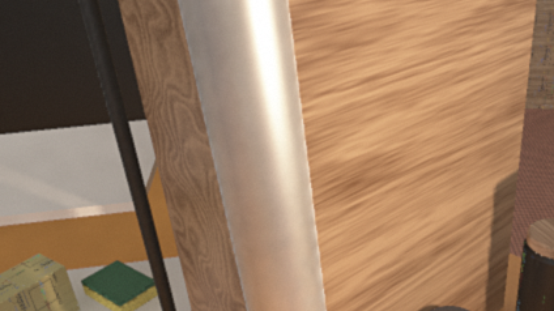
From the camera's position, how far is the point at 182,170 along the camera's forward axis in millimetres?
535

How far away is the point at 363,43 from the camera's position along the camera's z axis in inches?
17.76

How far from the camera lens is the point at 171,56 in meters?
0.472

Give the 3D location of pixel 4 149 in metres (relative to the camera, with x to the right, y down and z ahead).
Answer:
(-0.345, -0.005, 0.781)

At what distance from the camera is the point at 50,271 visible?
2.593 feet

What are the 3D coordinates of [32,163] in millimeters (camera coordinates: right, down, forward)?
(-291, 12, 728)

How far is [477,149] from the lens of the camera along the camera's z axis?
589mm

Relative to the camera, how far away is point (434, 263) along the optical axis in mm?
602

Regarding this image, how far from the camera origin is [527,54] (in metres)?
0.595

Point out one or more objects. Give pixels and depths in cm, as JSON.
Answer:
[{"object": "sponge", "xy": [119, 288], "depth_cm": 82.2}]

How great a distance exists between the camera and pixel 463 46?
1.726 ft
